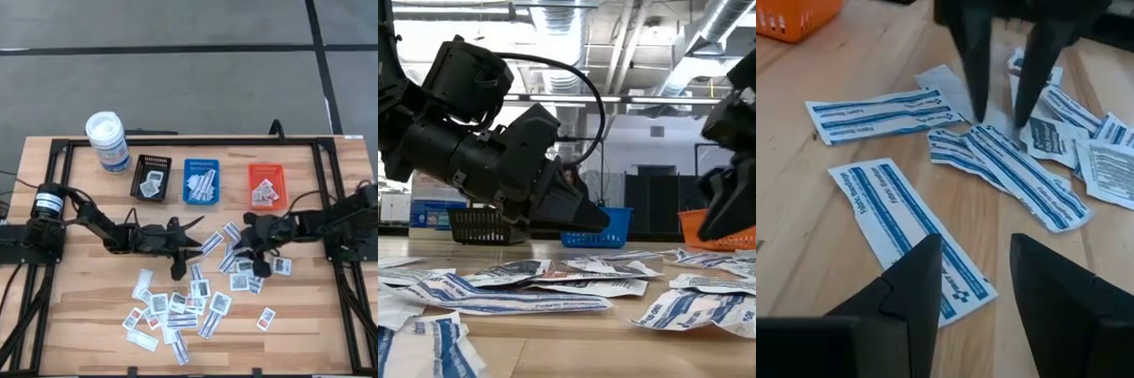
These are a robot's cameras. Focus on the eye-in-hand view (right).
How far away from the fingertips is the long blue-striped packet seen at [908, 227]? 49 mm
